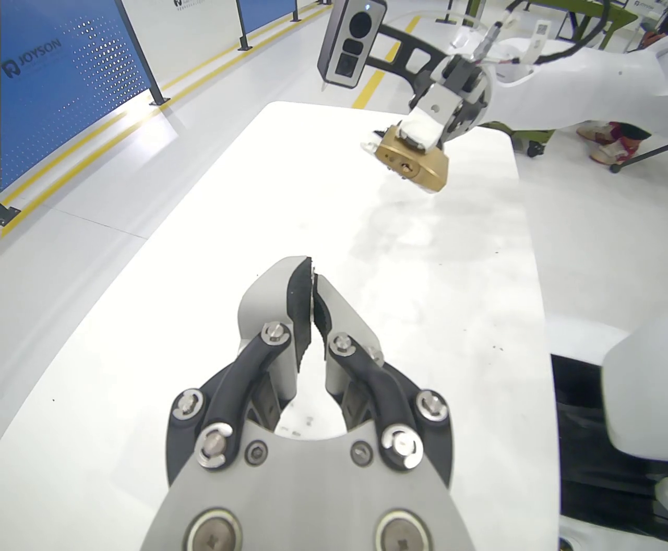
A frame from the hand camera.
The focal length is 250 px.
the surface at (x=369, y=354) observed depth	9 cm
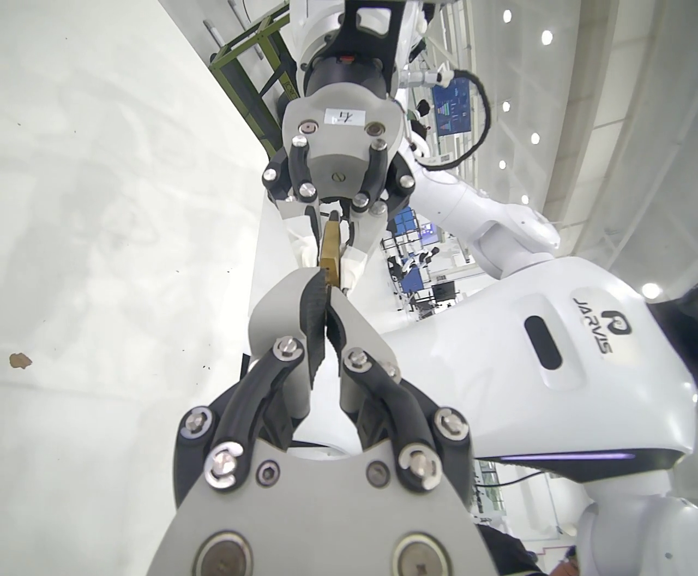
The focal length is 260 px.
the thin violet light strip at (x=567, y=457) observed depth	28 cm
